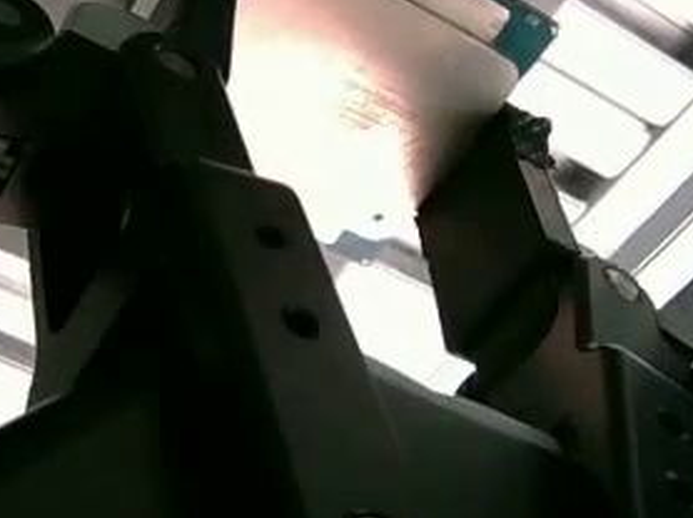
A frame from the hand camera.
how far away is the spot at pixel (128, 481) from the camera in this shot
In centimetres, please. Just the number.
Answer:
7.1
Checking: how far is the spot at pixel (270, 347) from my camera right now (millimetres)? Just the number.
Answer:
75
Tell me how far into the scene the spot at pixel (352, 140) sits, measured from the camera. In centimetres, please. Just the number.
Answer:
14.7
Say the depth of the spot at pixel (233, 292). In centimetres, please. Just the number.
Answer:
7.8
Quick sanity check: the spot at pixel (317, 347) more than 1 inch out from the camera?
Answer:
yes
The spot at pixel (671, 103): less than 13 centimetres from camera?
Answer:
no
